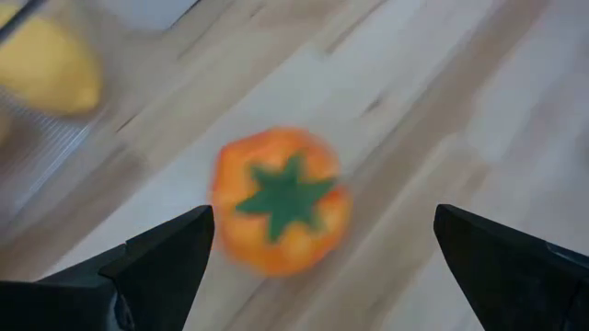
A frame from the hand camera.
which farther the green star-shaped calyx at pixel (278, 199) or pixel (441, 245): green star-shaped calyx at pixel (278, 199)
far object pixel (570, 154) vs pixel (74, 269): pixel (570, 154)
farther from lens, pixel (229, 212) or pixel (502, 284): pixel (229, 212)
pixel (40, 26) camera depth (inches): 6
